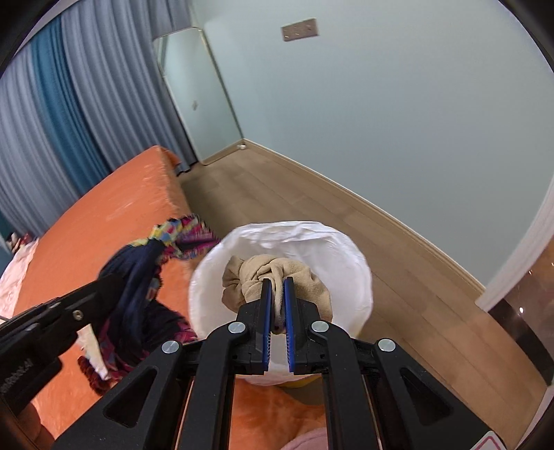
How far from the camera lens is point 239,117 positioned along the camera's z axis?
5.810 feet

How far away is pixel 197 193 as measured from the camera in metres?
1.532

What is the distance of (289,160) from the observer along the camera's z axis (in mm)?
1436

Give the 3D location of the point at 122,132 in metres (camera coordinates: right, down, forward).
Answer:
(-1.350, -0.869, 1.342)

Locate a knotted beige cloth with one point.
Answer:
(277,270)

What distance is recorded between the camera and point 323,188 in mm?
1245

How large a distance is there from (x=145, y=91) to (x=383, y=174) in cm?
188.9

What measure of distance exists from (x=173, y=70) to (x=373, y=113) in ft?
5.701

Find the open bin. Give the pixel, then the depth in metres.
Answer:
(312, 242), 0.348 metres

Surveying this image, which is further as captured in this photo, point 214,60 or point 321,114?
point 214,60

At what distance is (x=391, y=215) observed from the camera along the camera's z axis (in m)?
0.903

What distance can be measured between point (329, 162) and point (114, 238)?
105.2 centimetres

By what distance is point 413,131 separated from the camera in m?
0.571

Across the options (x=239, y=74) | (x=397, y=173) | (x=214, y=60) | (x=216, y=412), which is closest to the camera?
(x=216, y=412)

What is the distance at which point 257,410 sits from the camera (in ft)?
0.684

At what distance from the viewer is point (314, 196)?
1.214 metres

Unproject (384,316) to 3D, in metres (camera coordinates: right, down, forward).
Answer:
(0.391, 0.307, 0.679)

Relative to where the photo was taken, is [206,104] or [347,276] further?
[206,104]

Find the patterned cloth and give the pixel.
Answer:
(145, 273)

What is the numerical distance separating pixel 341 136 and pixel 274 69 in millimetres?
574
